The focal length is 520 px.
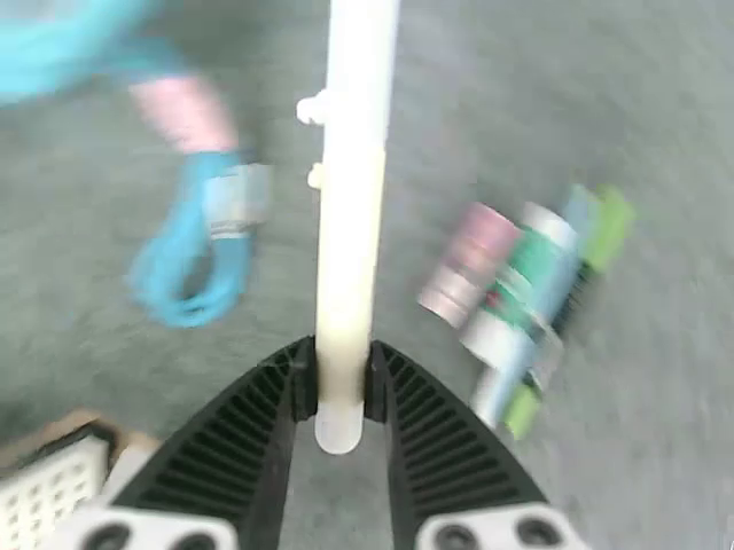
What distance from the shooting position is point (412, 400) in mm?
111

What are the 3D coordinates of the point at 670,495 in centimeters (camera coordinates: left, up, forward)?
(-18.8, -14.2, 33.3)

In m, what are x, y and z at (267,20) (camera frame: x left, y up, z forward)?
(0.050, 0.117, 0.237)

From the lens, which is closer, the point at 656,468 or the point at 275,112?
the point at 275,112

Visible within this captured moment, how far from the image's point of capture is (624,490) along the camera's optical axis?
0.32 metres

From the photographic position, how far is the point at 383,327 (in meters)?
0.27

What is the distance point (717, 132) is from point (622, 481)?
0.706ft

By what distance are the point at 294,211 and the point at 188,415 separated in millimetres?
115

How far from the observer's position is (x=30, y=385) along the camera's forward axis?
0.24 meters

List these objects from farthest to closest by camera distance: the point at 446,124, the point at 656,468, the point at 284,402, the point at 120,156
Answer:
the point at 656,468 → the point at 446,124 → the point at 120,156 → the point at 284,402

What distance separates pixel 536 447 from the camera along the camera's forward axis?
305 mm

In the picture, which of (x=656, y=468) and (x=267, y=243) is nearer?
(x=267, y=243)

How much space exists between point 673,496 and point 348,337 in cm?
31.3

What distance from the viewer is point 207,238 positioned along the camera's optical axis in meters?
0.25

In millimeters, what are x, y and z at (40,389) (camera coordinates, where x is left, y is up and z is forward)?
(159, -54, 244)

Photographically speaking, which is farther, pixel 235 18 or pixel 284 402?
pixel 235 18

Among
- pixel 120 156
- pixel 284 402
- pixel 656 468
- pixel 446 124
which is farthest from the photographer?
pixel 656 468

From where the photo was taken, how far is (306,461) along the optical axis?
27.7 centimetres

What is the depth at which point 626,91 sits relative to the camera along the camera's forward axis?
10.93 inches

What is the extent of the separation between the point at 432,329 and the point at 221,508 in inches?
8.06

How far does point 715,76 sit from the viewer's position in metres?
0.29

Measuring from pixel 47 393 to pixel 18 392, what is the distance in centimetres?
1.2

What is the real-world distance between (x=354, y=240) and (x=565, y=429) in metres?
0.24
